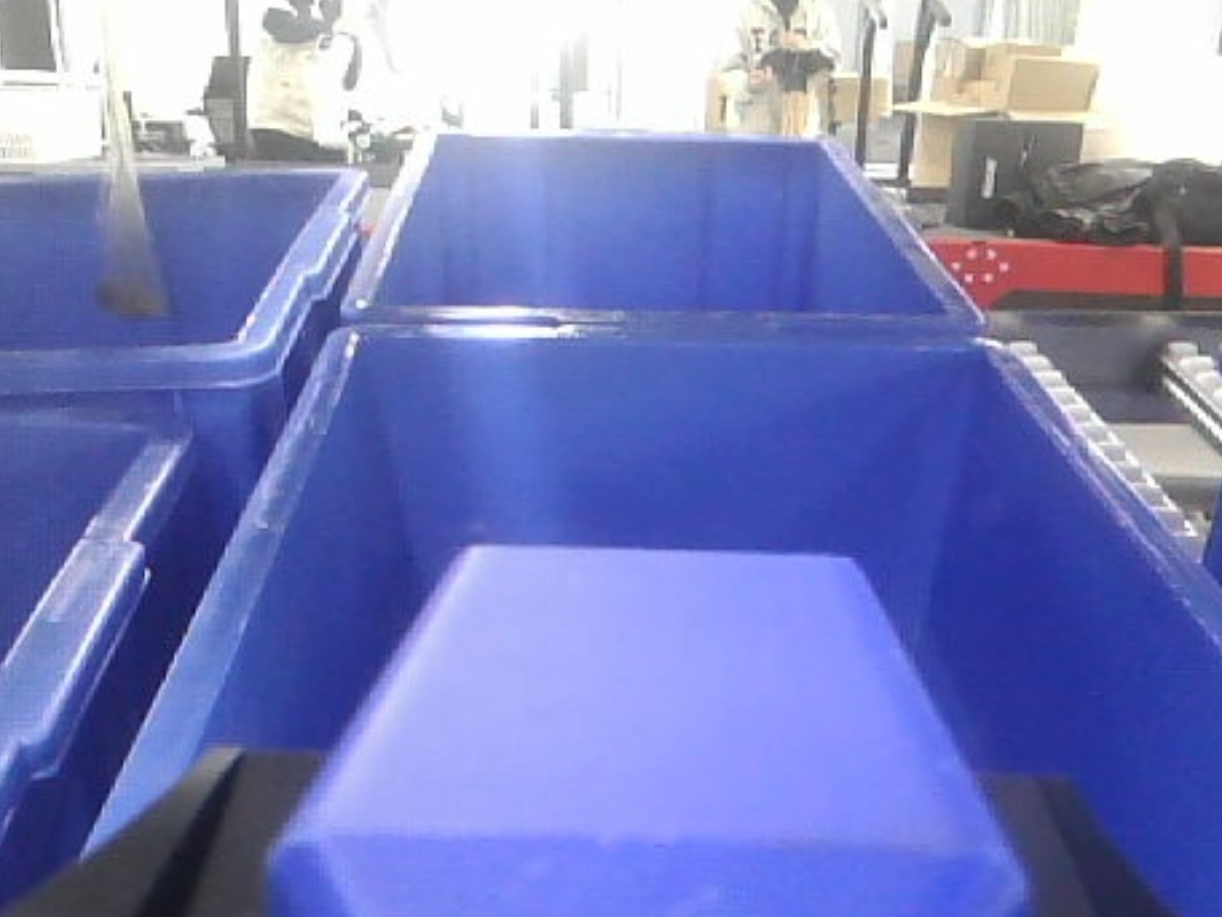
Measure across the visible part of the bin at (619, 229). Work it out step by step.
Actual size ≈ 33.5 cm
Edge pixels: (378, 225), (913, 235)
Size in pixels = sqrt((913 - 378)^2 + (235 - 225)^2) = 535 px
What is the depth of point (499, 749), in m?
0.09
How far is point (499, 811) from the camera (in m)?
0.08
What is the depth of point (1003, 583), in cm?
63.0
